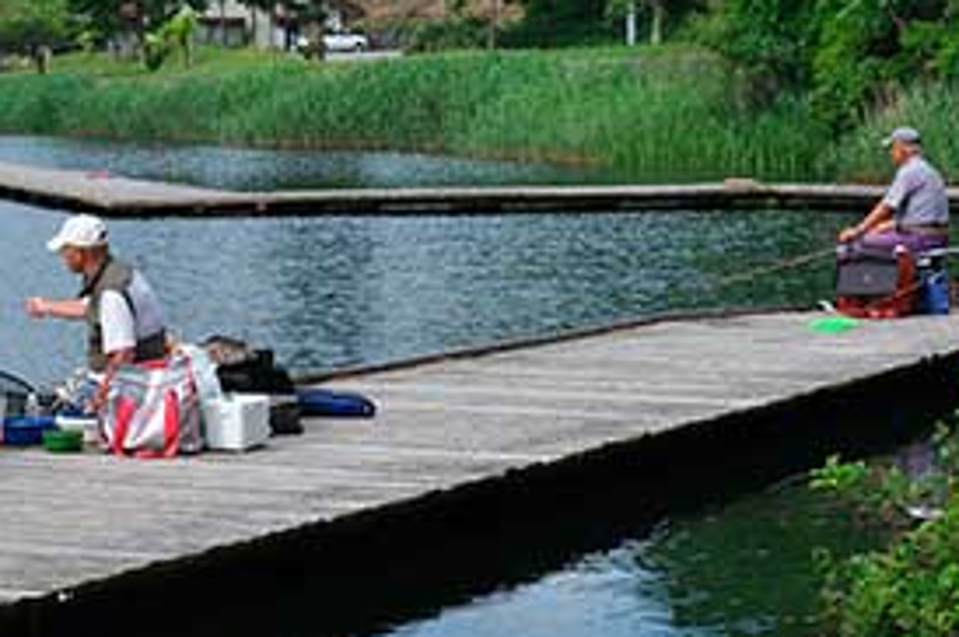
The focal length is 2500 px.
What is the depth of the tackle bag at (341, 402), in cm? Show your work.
Edge pixels: (297, 401), (375, 403)
True size ≈ 41.7 cm
Size in the image = √((375 − 297)² + (403 − 401)²) = 78 px
Depth = focal length × true size ÷ size in the image = 2500 × 41.7 ÷ 78 = 1336.5 cm
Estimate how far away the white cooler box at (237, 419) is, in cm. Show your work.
Edge pixels: (202, 422), (270, 422)
True size ≈ 33.0 cm
Size in the image = 270 − 202 = 68 px
Depth = focal length × true size ÷ size in the image = 2500 × 33.0 ÷ 68 = 1213.2 cm
